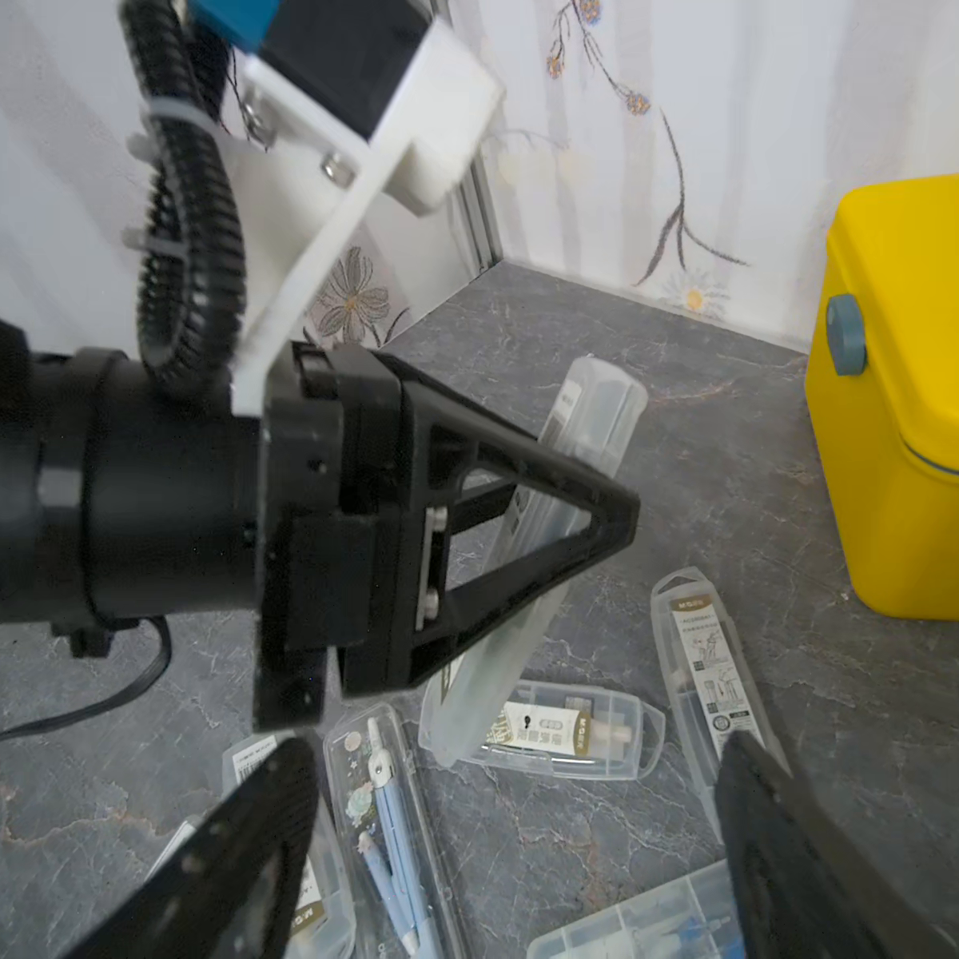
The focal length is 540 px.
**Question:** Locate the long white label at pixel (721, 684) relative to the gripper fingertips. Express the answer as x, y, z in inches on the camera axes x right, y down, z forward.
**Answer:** (4.7, 2.5, 8.1)

